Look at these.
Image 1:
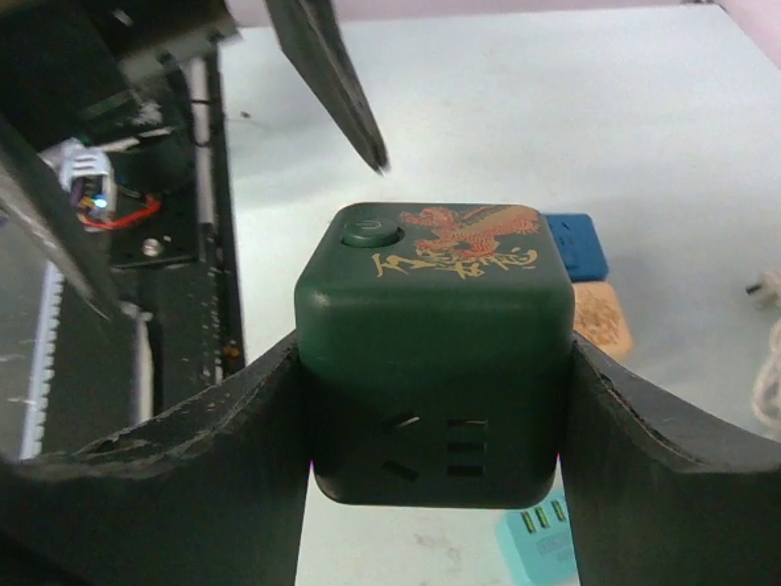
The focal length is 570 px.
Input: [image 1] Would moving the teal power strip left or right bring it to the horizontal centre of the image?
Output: Left.
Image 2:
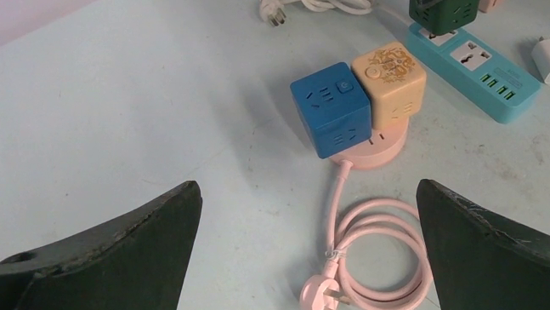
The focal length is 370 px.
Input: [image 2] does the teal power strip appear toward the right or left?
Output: Right.
